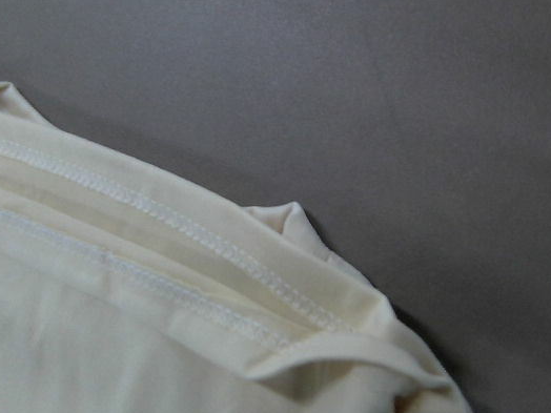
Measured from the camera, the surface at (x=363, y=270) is 0.16 m away.
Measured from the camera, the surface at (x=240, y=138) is 0.17 m away.
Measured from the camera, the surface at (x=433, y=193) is 0.15 m away.
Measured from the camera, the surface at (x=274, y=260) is 0.16 m away.
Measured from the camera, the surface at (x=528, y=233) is 0.14 m away.
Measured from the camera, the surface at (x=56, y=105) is 0.21 m away.
